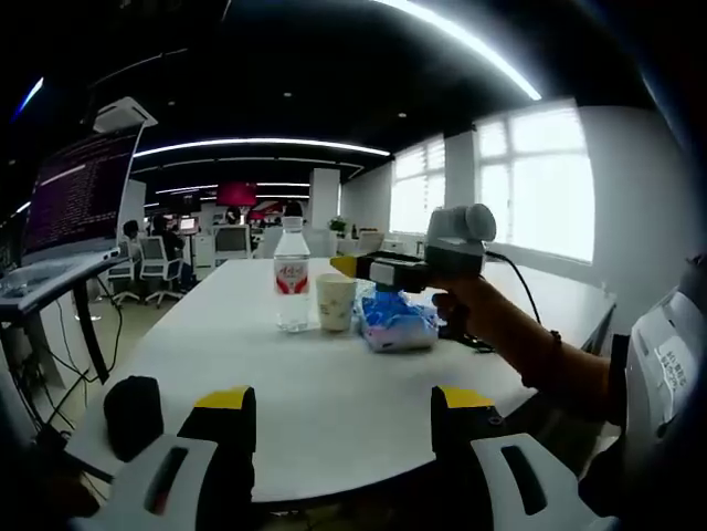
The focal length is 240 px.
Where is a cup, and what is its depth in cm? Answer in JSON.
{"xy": [335, 288], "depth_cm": 34.7}
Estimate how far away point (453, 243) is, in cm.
22.0
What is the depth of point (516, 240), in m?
2.24
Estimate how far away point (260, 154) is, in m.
4.61
